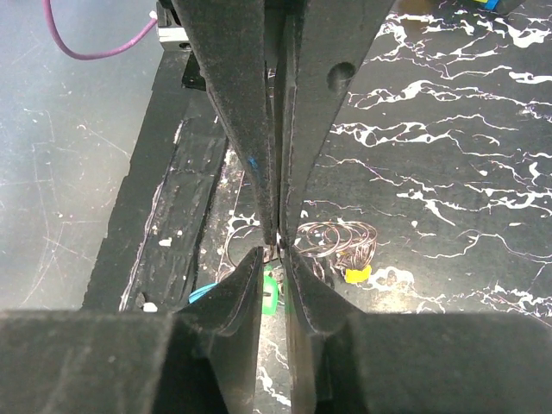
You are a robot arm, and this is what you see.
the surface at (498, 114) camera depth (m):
0.365
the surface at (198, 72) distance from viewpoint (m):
0.446
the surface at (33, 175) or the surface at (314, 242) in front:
surface at (314, 242)
